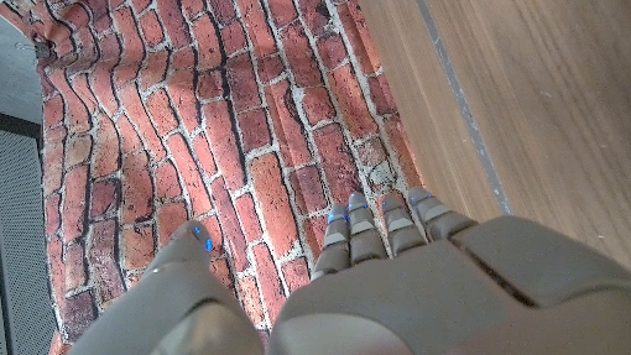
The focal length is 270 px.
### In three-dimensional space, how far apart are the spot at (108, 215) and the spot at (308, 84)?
I'd say 50.9 cm.

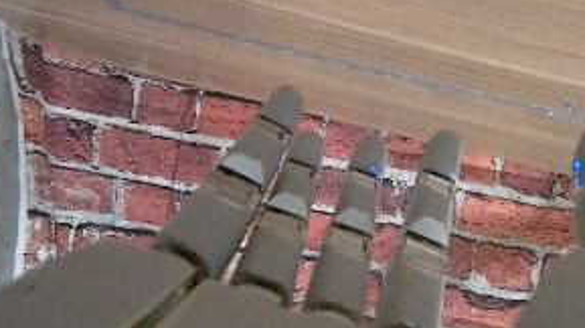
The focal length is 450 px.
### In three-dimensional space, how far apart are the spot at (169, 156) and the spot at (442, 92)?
I'd say 45.7 cm.

